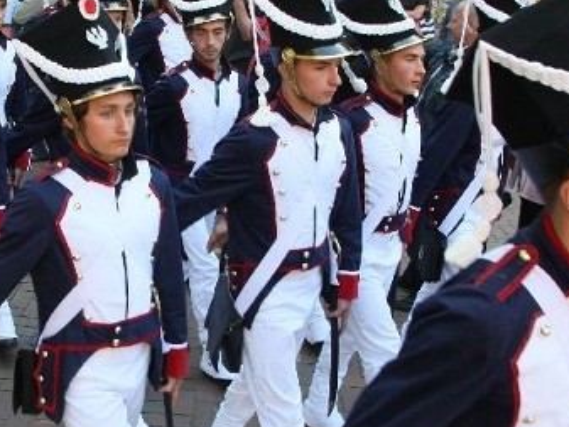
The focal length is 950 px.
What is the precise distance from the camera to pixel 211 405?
6.08 meters

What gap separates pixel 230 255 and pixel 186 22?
2822 mm

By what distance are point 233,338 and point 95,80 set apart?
146 centimetres

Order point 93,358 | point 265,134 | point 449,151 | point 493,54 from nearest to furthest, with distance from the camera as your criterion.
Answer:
point 493,54 → point 93,358 → point 265,134 → point 449,151

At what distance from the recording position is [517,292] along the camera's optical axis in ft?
7.79

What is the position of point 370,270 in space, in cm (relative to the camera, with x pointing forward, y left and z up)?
(556, -51, -34)

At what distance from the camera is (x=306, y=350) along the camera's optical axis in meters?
7.09

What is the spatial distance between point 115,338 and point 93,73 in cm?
102

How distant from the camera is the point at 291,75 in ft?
15.1

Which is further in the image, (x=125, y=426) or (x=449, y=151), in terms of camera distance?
(x=449, y=151)

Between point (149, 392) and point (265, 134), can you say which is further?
point (149, 392)

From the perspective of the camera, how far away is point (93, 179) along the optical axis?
12.1ft

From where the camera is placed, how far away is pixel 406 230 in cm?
593

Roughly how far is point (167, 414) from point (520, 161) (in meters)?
2.17

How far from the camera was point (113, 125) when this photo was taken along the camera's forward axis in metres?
3.67

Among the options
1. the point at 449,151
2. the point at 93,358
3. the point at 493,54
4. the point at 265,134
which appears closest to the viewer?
the point at 493,54

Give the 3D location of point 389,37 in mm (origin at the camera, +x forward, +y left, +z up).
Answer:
(5559, -604, 1008)

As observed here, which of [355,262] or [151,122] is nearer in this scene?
[355,262]

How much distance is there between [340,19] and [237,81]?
227 centimetres

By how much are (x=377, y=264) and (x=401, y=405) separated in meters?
3.37

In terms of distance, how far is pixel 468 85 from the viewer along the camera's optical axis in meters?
2.64

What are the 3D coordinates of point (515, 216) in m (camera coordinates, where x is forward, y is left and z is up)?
(10.77, -2.62, -0.04)

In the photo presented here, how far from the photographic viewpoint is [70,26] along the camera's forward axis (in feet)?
12.2
